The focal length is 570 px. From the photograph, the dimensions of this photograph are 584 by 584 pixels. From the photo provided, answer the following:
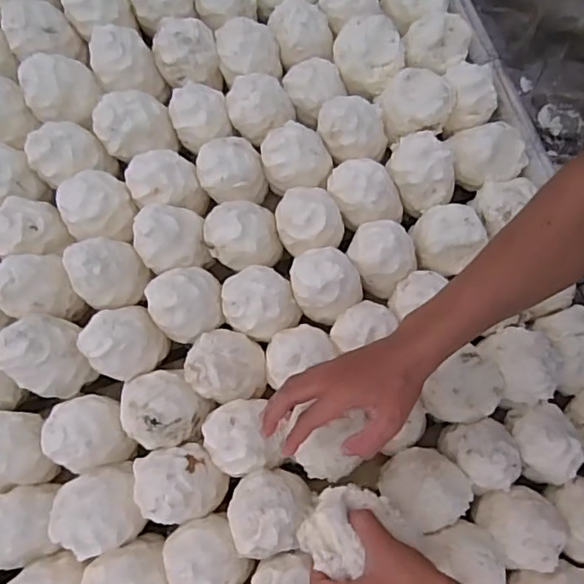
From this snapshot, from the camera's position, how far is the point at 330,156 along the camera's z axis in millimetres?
721

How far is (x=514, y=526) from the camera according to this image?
0.580 metres

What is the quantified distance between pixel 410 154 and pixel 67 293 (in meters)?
0.436

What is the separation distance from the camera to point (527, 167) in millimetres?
703

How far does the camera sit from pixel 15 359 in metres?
0.604

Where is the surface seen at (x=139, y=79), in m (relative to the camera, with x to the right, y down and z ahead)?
(-0.190, -0.266, 0.718)

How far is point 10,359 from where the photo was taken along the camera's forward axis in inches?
23.74

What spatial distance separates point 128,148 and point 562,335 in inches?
22.04

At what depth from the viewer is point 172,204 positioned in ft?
2.245

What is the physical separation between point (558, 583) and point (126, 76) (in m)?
0.754

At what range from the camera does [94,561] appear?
1.959 ft

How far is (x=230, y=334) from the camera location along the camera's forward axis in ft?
2.157

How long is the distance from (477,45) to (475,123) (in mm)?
108

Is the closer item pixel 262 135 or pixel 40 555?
pixel 40 555

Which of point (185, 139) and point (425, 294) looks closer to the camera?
point (425, 294)

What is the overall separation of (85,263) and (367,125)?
1.188 ft

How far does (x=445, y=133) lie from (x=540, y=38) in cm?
81.4

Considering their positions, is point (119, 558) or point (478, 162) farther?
point (478, 162)

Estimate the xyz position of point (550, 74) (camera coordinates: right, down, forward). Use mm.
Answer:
(635, -534, 1350)

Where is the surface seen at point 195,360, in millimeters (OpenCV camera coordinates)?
(-105, 75, 628)

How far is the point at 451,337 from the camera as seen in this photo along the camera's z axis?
0.492m
